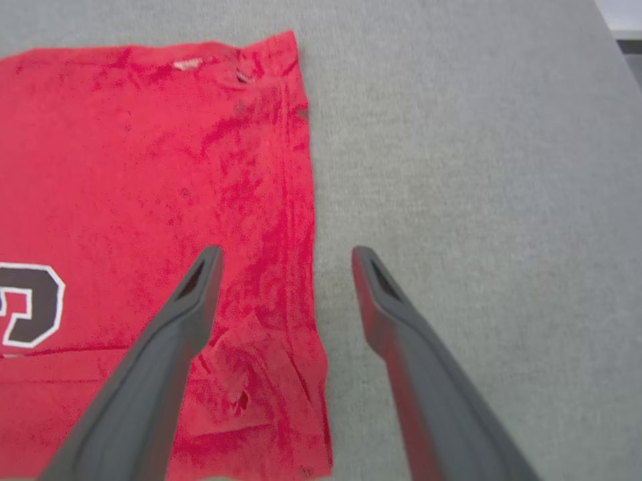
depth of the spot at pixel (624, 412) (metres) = 0.19
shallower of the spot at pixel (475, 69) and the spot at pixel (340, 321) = spot at pixel (340, 321)
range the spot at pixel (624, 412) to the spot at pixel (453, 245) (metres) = 0.13
